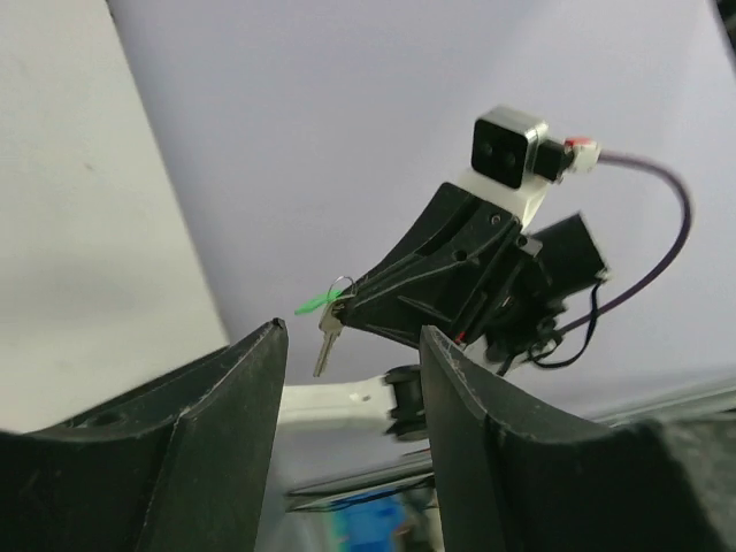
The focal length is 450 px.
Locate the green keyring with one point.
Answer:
(312, 305)

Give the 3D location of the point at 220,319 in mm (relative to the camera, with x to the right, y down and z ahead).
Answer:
(-276, 72, 858)

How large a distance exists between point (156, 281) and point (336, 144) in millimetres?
375

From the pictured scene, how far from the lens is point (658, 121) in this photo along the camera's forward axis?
684 mm

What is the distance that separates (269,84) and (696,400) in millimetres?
869

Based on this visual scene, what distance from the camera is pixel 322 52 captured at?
77.9 centimetres

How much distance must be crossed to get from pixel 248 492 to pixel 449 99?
2.458 feet

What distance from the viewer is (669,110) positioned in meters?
0.679

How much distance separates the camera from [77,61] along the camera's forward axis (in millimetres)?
687

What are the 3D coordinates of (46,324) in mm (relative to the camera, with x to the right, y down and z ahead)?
(-359, 49, 503)

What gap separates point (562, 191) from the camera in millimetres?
711

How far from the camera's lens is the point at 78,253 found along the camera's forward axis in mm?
577

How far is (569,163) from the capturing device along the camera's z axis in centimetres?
27.6

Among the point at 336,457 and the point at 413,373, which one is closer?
the point at 413,373

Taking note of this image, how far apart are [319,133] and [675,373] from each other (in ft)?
2.322

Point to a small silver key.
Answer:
[326, 349]

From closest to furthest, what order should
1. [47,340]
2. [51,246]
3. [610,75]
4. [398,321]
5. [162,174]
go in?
[398,321] < [47,340] < [51,246] < [610,75] < [162,174]

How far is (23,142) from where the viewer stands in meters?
0.551

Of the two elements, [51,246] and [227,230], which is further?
[227,230]
